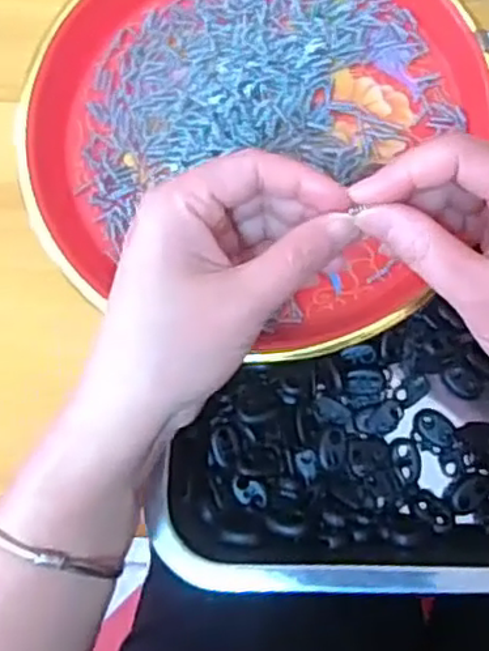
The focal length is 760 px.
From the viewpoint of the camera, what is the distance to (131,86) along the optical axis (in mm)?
378

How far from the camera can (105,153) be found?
0.38m

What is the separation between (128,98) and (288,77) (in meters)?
0.08

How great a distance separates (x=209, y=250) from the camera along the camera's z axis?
0.919ft

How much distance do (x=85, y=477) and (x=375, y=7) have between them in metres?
0.26

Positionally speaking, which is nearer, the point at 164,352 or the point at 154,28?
the point at 164,352

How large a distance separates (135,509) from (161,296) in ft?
0.27

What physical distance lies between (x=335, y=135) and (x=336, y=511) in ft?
0.58

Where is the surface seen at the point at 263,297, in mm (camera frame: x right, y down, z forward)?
(7, -11, 273)

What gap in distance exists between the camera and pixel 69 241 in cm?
34.9

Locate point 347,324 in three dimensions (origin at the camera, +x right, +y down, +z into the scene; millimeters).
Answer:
(47, -1, 352)

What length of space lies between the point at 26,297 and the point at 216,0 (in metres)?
0.19

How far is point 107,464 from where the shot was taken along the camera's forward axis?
277mm

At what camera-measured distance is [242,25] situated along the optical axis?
374mm

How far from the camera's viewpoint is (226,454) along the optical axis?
0.38m

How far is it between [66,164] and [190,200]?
4.93 inches

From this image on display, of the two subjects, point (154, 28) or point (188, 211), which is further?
point (154, 28)

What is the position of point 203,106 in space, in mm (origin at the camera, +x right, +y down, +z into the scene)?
(-21, -107, 364)

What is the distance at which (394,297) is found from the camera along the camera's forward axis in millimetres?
350

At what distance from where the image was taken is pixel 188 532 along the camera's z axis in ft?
1.18

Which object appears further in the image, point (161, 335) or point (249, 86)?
point (249, 86)
